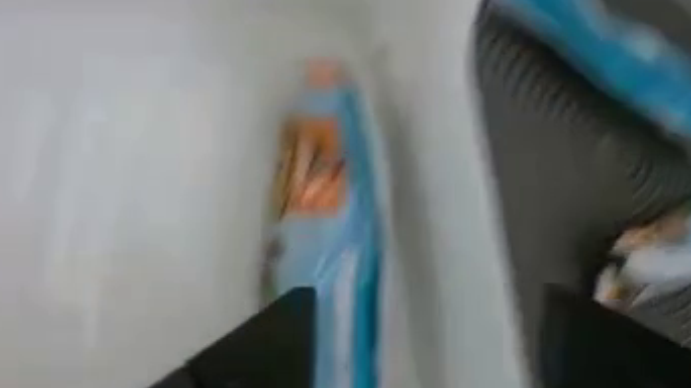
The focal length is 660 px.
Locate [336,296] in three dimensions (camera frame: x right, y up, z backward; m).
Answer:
(-0.002, -0.028, -0.176)

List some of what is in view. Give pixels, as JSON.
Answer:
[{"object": "blue granola bar", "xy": [326, 285]}]

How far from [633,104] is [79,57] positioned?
0.630 feet

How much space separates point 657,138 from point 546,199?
64 mm

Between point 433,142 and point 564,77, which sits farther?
point 564,77

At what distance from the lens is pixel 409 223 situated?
0.635ft

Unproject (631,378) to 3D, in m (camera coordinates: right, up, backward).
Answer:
(0.033, -0.021, -0.075)

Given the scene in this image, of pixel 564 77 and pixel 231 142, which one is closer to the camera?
pixel 231 142

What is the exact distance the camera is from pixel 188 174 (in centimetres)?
19.4

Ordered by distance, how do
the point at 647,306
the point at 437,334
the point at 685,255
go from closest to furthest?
the point at 437,334, the point at 685,255, the point at 647,306

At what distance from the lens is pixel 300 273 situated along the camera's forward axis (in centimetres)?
18.0

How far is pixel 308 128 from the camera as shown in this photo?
18.5 cm

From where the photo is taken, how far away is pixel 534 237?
23.8 centimetres

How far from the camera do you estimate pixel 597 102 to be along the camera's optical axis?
0.26m

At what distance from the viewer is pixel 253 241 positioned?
196 mm

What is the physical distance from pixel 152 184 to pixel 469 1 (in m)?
0.10

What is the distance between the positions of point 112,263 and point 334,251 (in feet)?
0.20

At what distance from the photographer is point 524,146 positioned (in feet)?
0.80
